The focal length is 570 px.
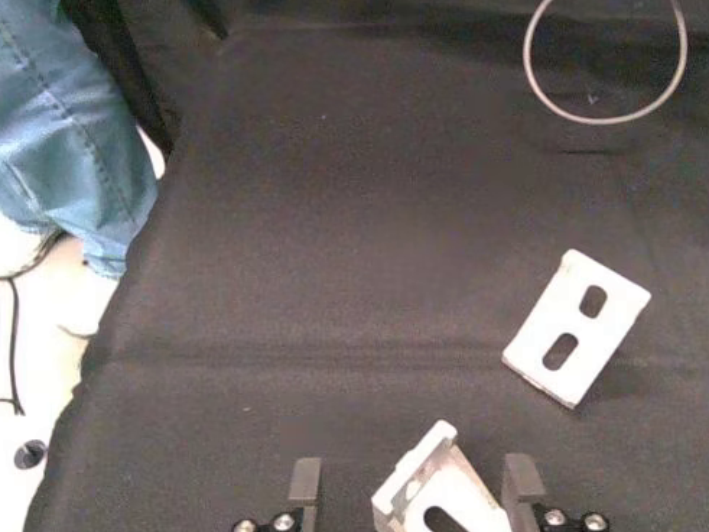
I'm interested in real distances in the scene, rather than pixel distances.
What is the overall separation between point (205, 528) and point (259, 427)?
0.135 ft

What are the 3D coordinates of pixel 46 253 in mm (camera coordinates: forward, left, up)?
(1184, 633, 25)

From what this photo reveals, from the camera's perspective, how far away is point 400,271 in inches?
10.74

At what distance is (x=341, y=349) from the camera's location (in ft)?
0.814

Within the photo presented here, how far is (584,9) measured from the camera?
405 mm

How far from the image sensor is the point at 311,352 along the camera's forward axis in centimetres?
24.8

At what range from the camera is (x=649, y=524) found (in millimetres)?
198

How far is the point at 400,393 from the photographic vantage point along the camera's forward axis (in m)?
0.234

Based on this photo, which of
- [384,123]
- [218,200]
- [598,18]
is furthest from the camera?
[598,18]

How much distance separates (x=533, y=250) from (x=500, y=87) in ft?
0.430

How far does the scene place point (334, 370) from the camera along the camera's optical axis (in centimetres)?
24.2

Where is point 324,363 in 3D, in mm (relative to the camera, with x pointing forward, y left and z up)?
(244, 13, -42)

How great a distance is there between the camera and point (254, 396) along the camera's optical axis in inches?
9.27

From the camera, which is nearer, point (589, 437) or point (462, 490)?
point (462, 490)

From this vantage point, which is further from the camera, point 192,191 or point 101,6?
point 101,6

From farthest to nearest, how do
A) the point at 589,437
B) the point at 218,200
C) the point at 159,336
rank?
the point at 218,200 → the point at 159,336 → the point at 589,437

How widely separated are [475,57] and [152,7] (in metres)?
0.655

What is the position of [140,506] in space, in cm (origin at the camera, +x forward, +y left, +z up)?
(21.0, 7.9, -8.9)

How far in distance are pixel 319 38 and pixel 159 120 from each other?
688 mm

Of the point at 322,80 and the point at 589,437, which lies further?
the point at 322,80

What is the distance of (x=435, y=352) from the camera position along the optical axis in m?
0.245

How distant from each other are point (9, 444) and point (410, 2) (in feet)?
2.272

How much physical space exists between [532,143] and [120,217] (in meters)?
0.738
